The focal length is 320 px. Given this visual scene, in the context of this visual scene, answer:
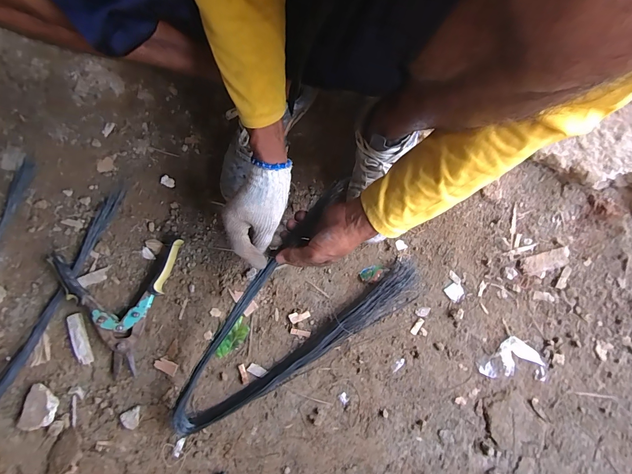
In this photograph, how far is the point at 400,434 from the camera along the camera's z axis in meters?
0.51

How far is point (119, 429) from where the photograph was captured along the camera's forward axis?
518 millimetres

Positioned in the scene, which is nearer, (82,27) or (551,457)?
(82,27)

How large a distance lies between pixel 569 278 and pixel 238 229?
1.933ft

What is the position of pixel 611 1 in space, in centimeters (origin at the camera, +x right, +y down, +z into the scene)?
(9.9, -7.9, 10.8)

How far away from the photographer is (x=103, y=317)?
1.735ft

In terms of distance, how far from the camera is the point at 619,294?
580mm

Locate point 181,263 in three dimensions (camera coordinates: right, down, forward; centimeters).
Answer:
(-24.1, 4.8, 57.7)

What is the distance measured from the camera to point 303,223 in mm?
499

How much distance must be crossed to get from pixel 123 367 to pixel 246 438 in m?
0.23

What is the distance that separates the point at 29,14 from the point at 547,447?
86.4 cm

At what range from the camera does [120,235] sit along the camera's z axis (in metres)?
0.59

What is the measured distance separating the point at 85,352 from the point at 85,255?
0.16 metres

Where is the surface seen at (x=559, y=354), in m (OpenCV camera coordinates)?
(0.417, 0.201, 0.552)

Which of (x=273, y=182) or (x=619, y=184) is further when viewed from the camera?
(x=619, y=184)

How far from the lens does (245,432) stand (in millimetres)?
515

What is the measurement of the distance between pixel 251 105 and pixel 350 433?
0.50m

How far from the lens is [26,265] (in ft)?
1.89

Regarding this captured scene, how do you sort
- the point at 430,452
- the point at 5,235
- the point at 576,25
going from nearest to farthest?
the point at 576,25 < the point at 430,452 < the point at 5,235

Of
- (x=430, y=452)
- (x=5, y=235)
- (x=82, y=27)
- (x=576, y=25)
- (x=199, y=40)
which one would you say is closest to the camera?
(x=576, y=25)

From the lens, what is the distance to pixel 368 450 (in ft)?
1.65

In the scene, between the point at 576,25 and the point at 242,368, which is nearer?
the point at 576,25

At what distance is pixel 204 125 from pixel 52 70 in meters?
0.29
